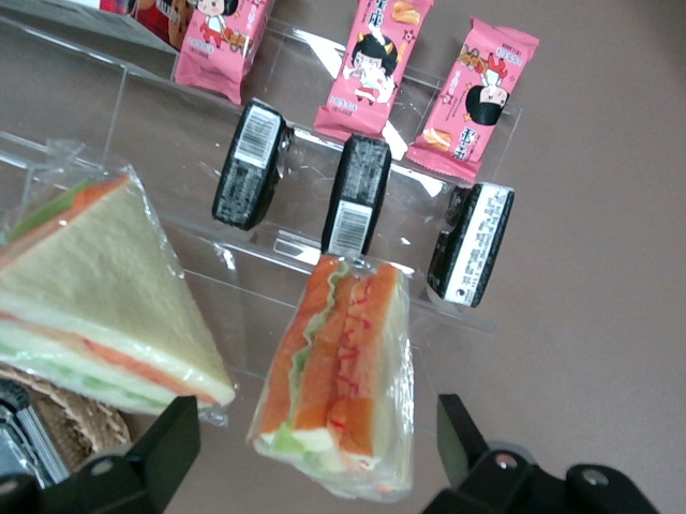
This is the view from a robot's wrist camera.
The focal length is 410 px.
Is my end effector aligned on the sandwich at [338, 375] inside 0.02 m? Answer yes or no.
yes
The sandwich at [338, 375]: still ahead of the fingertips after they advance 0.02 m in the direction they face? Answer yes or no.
no
